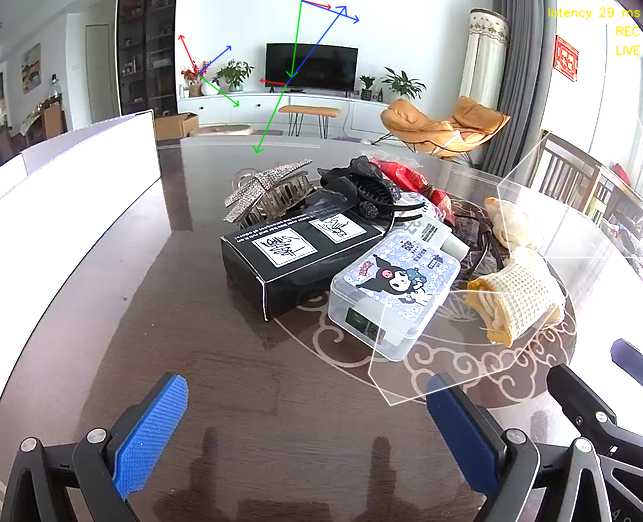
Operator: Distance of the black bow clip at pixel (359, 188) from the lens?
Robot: about 23.8 cm
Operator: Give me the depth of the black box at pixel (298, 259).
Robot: about 17.5 cm
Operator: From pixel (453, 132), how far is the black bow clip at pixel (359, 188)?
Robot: about 168.6 cm
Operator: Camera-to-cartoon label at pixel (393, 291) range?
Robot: about 16.2 cm
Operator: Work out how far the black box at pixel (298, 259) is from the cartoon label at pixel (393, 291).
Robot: about 6.0 cm
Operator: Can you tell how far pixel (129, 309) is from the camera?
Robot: about 16.9 cm
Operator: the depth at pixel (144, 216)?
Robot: about 27.0 cm
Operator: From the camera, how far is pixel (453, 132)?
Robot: about 152.4 cm
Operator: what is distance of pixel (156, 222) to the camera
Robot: about 26.2 cm
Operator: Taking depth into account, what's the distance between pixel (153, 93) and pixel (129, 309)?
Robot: about 342.9 cm
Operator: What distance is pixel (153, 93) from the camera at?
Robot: about 239.8 cm
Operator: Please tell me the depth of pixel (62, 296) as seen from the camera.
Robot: about 16.7 cm
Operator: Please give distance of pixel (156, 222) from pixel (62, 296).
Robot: about 12.6 cm
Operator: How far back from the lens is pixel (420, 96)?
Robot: about 246.9 cm
